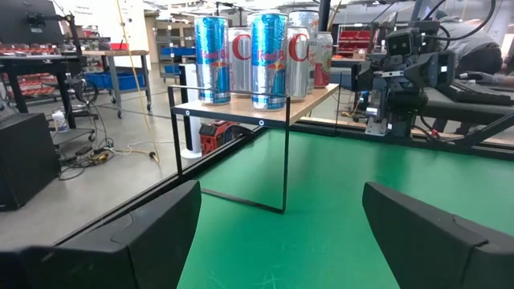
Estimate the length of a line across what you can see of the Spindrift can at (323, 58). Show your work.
Actual size ≈ 11.5 cm
Opposite edges: (320, 86), (326, 32)
Apparent size = √((326 − 320)² + (86 − 32)²) = 54 px
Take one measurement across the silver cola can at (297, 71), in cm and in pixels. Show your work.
Actual size ≈ 11.8 cm
Opposite edges: (297, 26), (297, 100)
Apparent size = 100 − 26 = 74 px
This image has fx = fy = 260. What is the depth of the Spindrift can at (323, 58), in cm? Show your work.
Depth = focal length × actual size / apparent size = 260 × 11.5 / 54 = 55.4 cm
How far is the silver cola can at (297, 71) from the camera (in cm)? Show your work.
Depth = focal length × actual size / apparent size = 260 × 11.8 / 74 = 41.5 cm
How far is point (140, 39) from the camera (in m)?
4.546
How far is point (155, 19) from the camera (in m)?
4.640
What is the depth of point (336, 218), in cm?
38.3
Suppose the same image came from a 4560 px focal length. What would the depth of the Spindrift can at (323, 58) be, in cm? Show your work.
Depth = focal length × actual size / apparent size = 4560 × 11.5 / 54 = 971.1 cm
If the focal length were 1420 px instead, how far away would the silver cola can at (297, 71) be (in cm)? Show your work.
Depth = focal length × actual size / apparent size = 1420 × 11.8 / 74 = 226.4 cm
